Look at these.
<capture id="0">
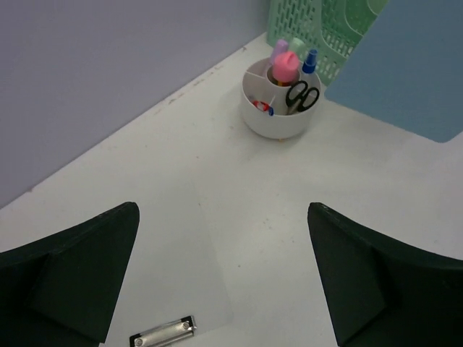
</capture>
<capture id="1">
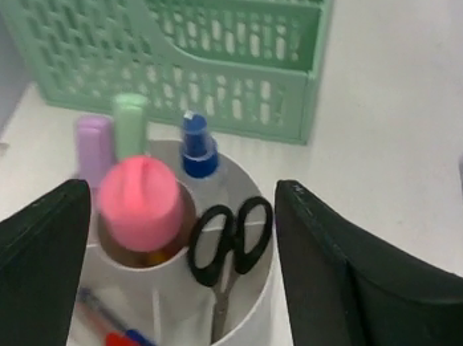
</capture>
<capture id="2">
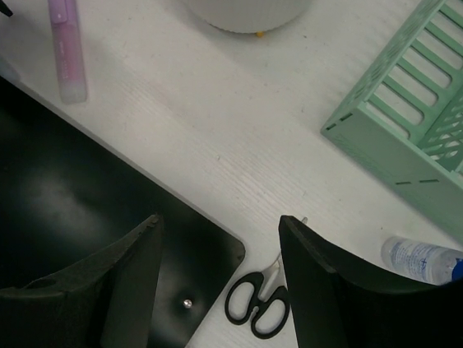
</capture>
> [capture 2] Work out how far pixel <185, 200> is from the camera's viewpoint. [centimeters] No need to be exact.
I'd say 30 cm.
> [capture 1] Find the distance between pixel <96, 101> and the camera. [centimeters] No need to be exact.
Depth: 47 cm.
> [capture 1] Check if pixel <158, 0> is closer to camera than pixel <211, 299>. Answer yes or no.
no
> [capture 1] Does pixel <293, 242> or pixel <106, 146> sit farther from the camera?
Probably pixel <106, 146>.
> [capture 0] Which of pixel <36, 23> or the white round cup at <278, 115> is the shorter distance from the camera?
Pixel <36, 23> is closest.
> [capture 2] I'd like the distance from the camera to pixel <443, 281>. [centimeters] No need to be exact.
It's 22 cm away.
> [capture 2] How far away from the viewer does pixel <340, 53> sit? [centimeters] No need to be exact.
Around 32 cm.
